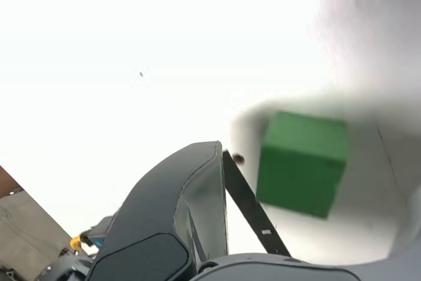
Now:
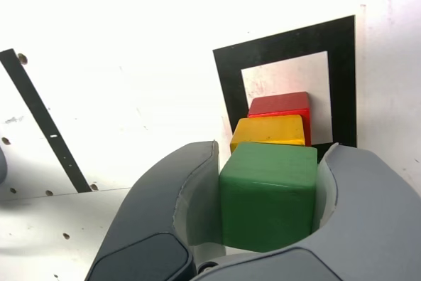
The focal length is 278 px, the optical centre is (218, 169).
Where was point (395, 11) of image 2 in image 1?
out of view
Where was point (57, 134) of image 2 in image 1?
[270, 230]
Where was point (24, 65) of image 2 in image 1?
[239, 165]
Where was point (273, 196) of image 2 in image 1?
moved
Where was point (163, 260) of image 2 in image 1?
on the gripper
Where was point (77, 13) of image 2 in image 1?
[332, 102]
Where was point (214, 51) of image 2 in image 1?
out of view
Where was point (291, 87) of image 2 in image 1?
out of view
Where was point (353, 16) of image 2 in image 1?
out of view
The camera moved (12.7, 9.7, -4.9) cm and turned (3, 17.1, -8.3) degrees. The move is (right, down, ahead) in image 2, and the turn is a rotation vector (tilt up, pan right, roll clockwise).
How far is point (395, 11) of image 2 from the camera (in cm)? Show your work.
Same point in image 1: out of view, so can't triangulate
Estimated depth ≈ 17.3 cm
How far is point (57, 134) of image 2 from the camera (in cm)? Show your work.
Same point in image 1: (270, 230)
Lens distortion: small
Corrected for the turn = (270, 230) rotated by (-3, -17.1, 8.3) degrees = (176, 246)
Shift in x = 176 - 57 = 119 px
Pixels from centre = 176 - 218 = -42 px
Depth = (focal length × move right - pixels from centre × move ahead) / shift = (278 × 12.7 - (-42) × (-4.9)) / 119 = (3530.6 - 205.8) / 119 = 3324.8 / 119 = 27.9 cm
